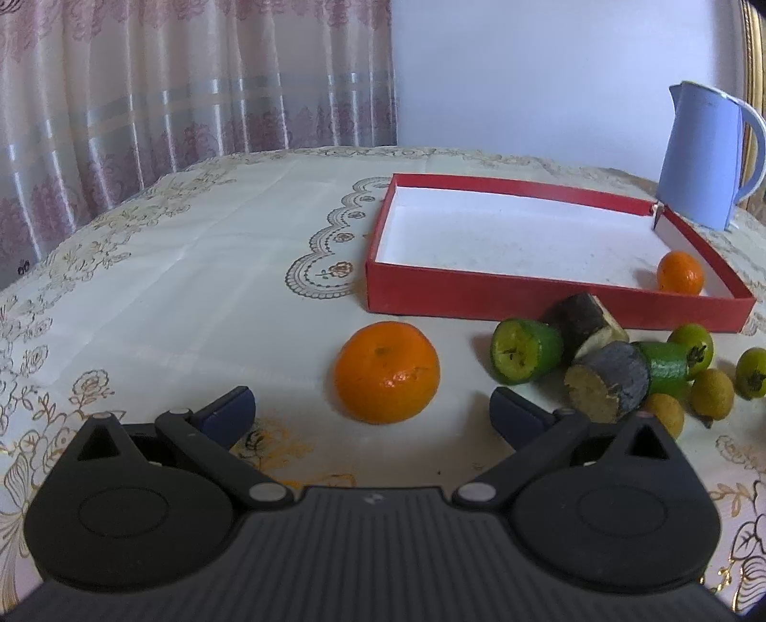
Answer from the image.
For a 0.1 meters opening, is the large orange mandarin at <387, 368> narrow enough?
yes
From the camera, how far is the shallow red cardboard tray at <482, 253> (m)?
That's 0.264 meters.
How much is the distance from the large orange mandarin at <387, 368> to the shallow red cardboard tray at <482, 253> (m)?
Somewhere around 0.164 meters.
